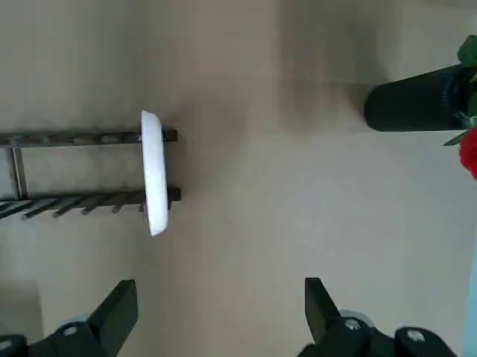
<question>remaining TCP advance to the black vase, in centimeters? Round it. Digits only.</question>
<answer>29</answer>
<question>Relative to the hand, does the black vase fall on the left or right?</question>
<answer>right</answer>
